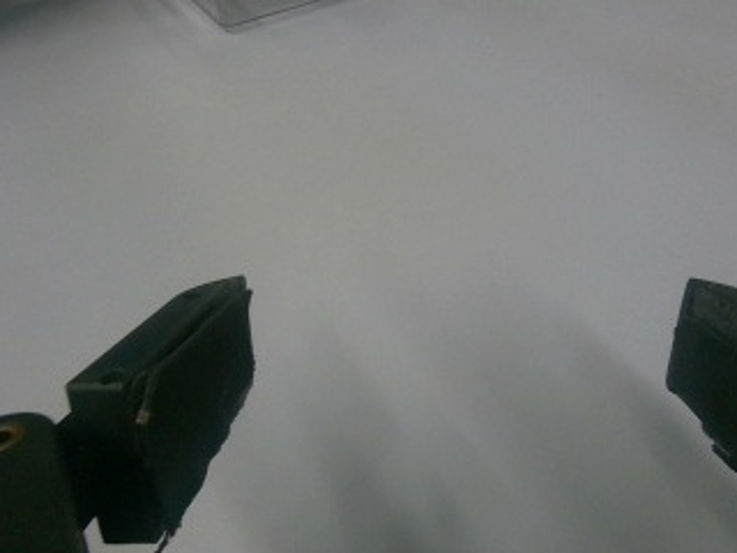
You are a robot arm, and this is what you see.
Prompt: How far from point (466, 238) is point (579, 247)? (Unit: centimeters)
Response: ~4.5 cm

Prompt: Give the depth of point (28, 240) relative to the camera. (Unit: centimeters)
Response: ~22.6 cm

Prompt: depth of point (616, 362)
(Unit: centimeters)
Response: ~16.0 cm

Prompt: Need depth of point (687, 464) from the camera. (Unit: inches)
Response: ~5.4 in

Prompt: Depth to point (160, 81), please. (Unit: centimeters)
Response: ~30.7 cm

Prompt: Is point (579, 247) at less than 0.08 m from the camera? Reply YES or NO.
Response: NO

